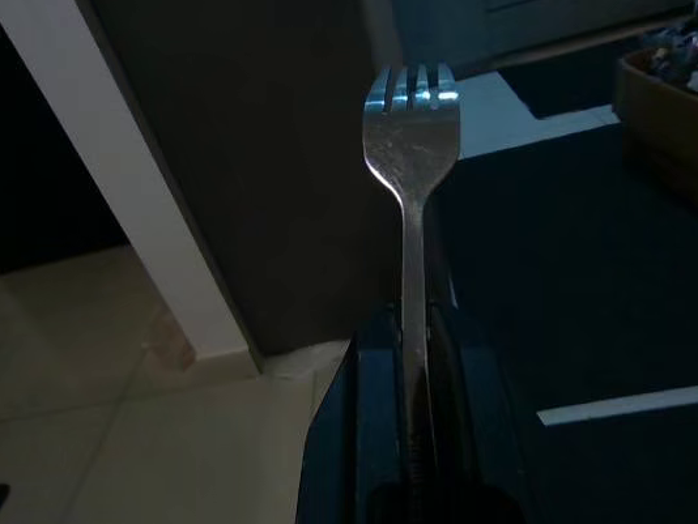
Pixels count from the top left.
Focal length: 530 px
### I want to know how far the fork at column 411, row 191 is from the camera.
Approximately 0.126 meters

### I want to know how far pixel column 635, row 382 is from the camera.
Approximately 0.947 meters

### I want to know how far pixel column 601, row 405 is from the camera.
Approximately 0.931 meters

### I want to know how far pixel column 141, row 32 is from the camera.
Approximately 0.874 meters

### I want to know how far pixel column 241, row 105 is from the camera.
Approximately 0.935 meters

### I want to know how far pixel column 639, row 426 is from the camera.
Approximately 0.884 meters

